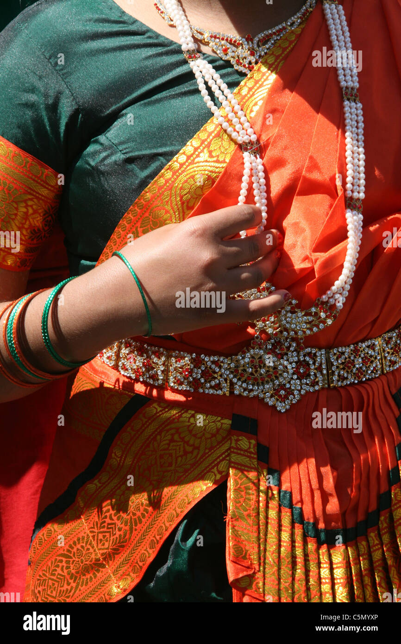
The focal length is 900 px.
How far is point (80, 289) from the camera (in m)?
0.64
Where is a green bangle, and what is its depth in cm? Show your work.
Position in the image: (46, 330)
Edges: (53, 289), (59, 364)
Apparent size = √((59 - 53)² + (364 - 289)²) = 75 px
Real size ≈ 5.4 cm
Depth = focal length × real size / apparent size = 900 × 5.4 / 75 = 64.8 cm
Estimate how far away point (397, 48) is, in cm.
69.1
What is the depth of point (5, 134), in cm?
66.3
